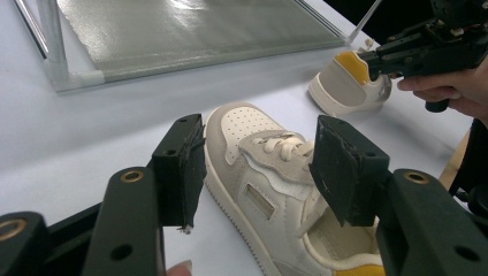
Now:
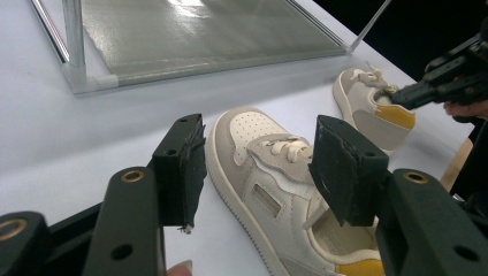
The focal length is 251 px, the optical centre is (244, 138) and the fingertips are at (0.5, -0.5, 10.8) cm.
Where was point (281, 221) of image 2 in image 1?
[275, 223]
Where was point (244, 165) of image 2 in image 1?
[236, 163]
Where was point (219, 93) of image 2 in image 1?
[211, 88]
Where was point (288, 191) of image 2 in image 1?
[282, 192]
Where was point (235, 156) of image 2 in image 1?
[226, 155]
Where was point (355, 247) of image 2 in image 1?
[353, 251]
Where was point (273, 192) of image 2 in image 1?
[266, 193]
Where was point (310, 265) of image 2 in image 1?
[305, 270]
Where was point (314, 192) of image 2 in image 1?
[310, 193]
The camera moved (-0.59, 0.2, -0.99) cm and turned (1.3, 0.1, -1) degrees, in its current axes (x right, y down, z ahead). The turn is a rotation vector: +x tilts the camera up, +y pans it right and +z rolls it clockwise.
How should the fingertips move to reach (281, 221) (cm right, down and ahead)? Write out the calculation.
Match in image 1: (275, 223)
Lens distortion: small
With the camera's turn undone = (275, 223) rotated by (-1.3, -0.1, 1) degrees = (273, 230)
Shift in y = 230 - 221 = 9 px, too small to triangulate
Estimated depth: about 14.9 cm
Right of the camera = (x - centre x) * depth / focal length = (281 - 244) * 14.9 / 251 = 2.2 cm
Down from the camera = (y - centre y) * depth / focal length = (221 - 138) * 14.9 / 251 = 4.9 cm
Offset = (right, down, depth) - fingertips = (2.2, 4.9, 14.9) - (0.5, -0.5, 10.8) = (1.7, 5.4, 4.1) cm
Between the fingers? no
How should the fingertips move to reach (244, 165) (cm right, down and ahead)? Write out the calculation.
Match in image 1: (236, 163)
Lens distortion: small
With the camera's turn undone = (236, 163) rotated by (-1.3, -0.1, 1) degrees = (235, 169)
Shift in x = 235 - 244 = -9 px, too small to triangulate
Estimated depth: about 17.5 cm
Right of the camera = (x - centre x) * depth / focal length = (244 - 244) * 17.5 / 251 = 0.0 cm
Down from the camera = (y - centre y) * depth / focal length = (165 - 138) * 17.5 / 251 = 1.9 cm
Offset = (right, down, depth) - fingertips = (0.0, 1.9, 17.5) - (0.5, -0.5, 10.8) = (-0.5, 2.4, 6.7) cm
Between the fingers? no
